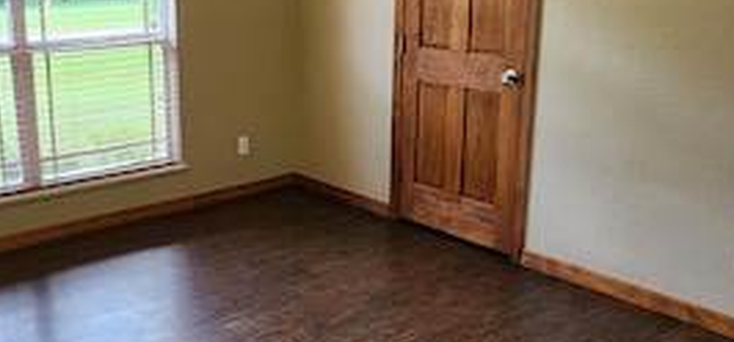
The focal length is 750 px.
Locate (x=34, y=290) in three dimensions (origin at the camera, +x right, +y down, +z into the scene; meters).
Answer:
(-1.48, 0.54, 3.17)

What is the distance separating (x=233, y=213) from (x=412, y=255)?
3.70 feet

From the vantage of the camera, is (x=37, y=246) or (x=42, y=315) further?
(x=37, y=246)

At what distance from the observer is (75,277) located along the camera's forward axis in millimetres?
3340

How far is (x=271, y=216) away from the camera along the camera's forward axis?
4316 mm

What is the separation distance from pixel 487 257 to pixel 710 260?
975mm

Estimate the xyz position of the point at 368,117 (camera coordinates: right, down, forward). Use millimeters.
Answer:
(-17, -313, 4383)

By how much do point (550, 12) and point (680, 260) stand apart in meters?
1.14

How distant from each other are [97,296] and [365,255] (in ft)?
4.33

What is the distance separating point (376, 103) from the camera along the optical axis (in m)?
4.31

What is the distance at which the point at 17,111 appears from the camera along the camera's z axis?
3.55 meters

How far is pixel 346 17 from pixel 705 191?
2077mm

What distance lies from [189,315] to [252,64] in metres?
1.89

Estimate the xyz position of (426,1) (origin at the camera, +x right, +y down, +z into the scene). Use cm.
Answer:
(28, -86, 387)

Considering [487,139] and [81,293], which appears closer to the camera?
[81,293]

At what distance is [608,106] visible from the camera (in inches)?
132

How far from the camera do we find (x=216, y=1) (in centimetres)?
418

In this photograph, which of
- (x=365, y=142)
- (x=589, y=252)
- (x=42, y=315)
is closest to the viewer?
(x=42, y=315)

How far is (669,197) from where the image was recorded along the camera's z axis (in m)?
3.26

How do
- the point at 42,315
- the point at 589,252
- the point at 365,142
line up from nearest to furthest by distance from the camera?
1. the point at 42,315
2. the point at 589,252
3. the point at 365,142

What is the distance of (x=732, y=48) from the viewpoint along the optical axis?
297cm

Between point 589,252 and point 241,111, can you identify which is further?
point 241,111

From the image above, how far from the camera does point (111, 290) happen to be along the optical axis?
3218 millimetres
